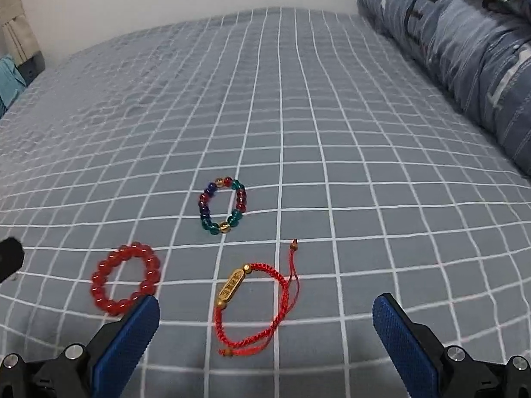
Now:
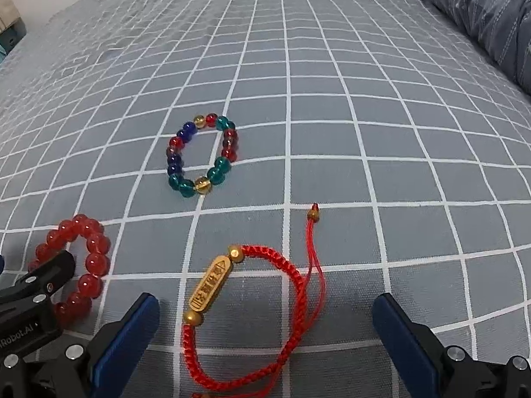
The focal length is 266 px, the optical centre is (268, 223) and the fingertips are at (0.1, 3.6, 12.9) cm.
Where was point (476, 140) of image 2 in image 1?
[421, 188]
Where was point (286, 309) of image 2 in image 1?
[276, 300]
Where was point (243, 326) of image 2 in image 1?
[251, 310]
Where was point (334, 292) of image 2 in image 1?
[305, 290]
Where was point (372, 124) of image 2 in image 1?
[339, 184]
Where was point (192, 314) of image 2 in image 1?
[220, 301]
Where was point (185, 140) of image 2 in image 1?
[210, 196]
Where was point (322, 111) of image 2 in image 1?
[304, 175]
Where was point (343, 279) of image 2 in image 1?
[310, 283]
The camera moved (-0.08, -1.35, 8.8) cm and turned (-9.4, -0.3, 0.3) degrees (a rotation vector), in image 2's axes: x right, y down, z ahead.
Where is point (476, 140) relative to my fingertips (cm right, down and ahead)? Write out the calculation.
Same point in image 1: (421, 188)
Lens distortion: too large to triangulate
Estimated depth ≈ 16.5 cm
Right of the camera ≈ 17.5 cm
Down from the camera ≈ -7.0 cm
From the fingertips = (right, down, depth) - fingertips = (17.5, -7.0, 16.5) - (0.1, 3.6, 12.9) = (17.4, -10.6, 3.6) cm
Between the fingers? no
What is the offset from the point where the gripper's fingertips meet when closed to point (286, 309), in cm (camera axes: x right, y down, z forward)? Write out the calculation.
Same point in image 1: (276, 300)
Lens distortion: small
Without the rotation = (276, 300) rotated by (9.4, 0.3, -0.3) degrees = (277, 254)
Disparity in y = 254 - 309 = -55 px
Pixels from centre = 254 - 223 = 31 px
Depth = (focal length × move down - pixels from centre × move ahead) / disparity = (266 × (-1.35) - 31 × 8.8) / (-55) = (-359.1 - 272.8) / (-55) = -631.9 / (-55) = 11.5 cm
Right of the camera ≈ 0.8 cm
Down from the camera ≈ 3.9 cm
From the fingertips = (right, down, depth) - fingertips = (0.8, 3.9, 11.5) - (0.1, 3.6, 12.9) = (0.7, 0.3, -1.4) cm
Between the fingers? yes
